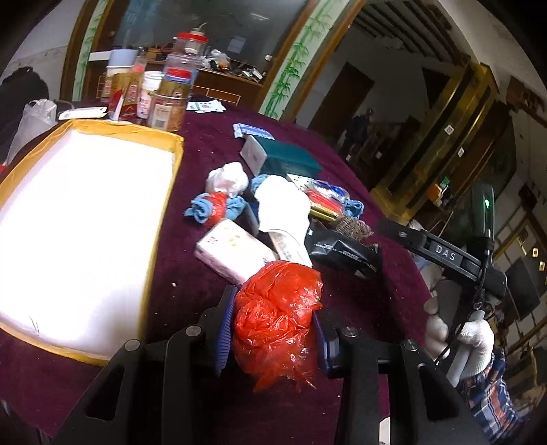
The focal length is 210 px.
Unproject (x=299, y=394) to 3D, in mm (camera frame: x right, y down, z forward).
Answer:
(26, 142, 148)

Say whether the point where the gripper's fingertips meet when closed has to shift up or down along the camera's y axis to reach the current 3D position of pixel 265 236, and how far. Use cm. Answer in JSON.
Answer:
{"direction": "up", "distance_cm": 3.5}

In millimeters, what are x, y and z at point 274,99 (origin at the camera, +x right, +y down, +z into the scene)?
(27, -961, 1257)

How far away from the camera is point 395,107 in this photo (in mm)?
3649

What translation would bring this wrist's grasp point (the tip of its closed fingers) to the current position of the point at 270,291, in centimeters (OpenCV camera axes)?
(0.0, -0.8, -2.9)

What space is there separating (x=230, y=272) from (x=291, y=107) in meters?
1.41

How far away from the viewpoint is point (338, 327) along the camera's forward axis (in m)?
0.08

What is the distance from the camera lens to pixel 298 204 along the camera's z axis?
0.26 m

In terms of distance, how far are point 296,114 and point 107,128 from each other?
1304mm

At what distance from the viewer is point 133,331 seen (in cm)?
12.8

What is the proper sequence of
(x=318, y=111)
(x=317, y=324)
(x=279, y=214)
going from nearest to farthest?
1. (x=317, y=324)
2. (x=279, y=214)
3. (x=318, y=111)

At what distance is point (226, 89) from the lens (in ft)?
3.33

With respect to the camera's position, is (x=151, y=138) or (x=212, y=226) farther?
(x=151, y=138)

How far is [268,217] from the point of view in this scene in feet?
0.70

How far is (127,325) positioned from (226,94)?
1.31 metres

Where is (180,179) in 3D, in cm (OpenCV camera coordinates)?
(-13.2, -8.4, 28.1)

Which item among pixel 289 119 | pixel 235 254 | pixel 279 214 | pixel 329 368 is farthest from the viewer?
pixel 289 119

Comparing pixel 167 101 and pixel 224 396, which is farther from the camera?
pixel 167 101

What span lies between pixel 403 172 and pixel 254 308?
243.0 centimetres

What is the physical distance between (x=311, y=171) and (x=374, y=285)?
25.2 centimetres

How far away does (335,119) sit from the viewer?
426.6 cm

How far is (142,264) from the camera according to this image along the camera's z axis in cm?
17.1

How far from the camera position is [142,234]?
0.19 meters

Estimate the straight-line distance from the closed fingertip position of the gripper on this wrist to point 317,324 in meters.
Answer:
0.05

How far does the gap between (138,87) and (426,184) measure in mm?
2505

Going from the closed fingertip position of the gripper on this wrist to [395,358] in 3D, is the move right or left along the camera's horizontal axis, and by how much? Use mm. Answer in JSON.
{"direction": "right", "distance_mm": 47}

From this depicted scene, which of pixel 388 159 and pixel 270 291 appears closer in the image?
pixel 270 291
